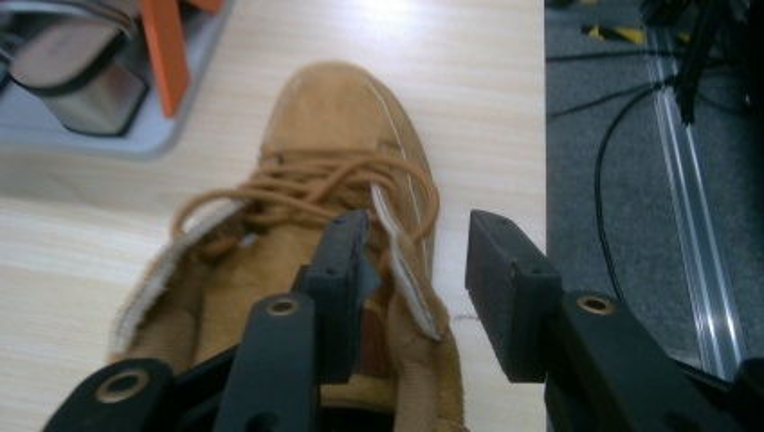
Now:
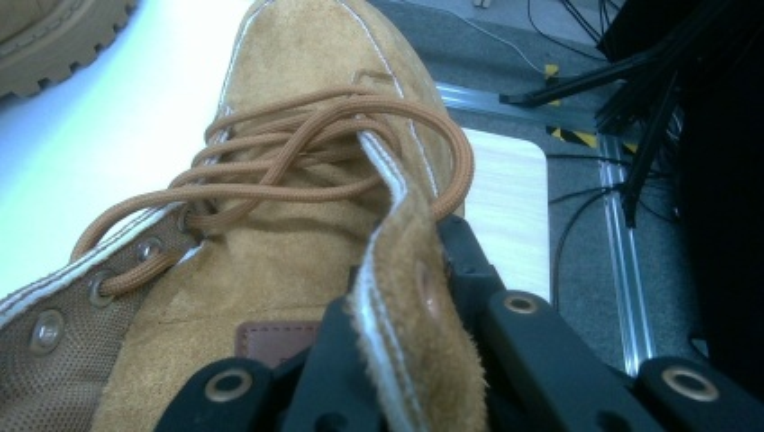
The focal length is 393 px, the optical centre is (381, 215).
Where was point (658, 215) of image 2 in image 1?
[723, 108]
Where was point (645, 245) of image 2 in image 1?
[708, 142]
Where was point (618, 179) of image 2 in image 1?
[671, 72]
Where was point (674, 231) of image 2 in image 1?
[746, 124]
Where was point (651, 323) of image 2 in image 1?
[717, 226]
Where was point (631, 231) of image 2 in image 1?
[689, 128]
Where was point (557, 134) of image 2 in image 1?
[595, 32]
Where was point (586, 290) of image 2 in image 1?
[634, 195]
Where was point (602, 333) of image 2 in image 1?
[656, 240]
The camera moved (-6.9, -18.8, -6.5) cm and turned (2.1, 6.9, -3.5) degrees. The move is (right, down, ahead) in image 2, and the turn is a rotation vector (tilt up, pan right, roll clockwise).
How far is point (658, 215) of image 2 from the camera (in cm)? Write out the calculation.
In image 1: (723, 108)
Lens distortion: small
Without the rotation = (723, 108) rotated by (-2.1, -6.9, 3.5) degrees = (650, 150)
Parallax in y = 150 − 215 = -65 px
Pixels from centre = 150 − 215 = -65 px
Depth = (focal length × move down − pixels from centre × move ahead) / parallax = (393 × (-18.8) − (-65) × (-6.5)) / (-65) = (-7388.4 − 422.5) / (-65) = -7810.9 / (-65) = 120.2 cm
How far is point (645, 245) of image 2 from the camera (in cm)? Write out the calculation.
In image 1: (708, 142)
Lens distortion: small
Without the rotation = (708, 142) rotated by (-2.1, -6.9, 3.5) degrees = (637, 179)
Parallax in y = 179 − 245 = -66 px
Pixels from centre = 179 − 215 = -36 px
Depth = (focal length × move down − pixels from centre × move ahead) / parallax = (393 × (-18.8) − (-36) × (-6.5)) / (-66) = (-7388.4 − 234) / (-66) = -7622.4 / (-66) = 115.5 cm
